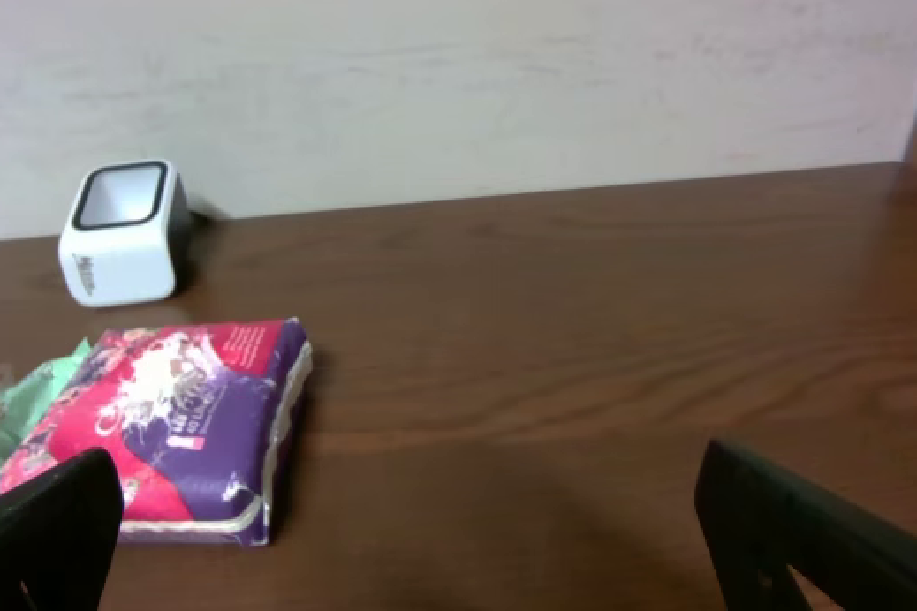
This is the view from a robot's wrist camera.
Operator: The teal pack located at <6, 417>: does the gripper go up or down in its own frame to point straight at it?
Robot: Down
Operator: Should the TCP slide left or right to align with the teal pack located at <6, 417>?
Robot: Left
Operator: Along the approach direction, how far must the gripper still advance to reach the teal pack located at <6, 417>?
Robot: 16.4 cm
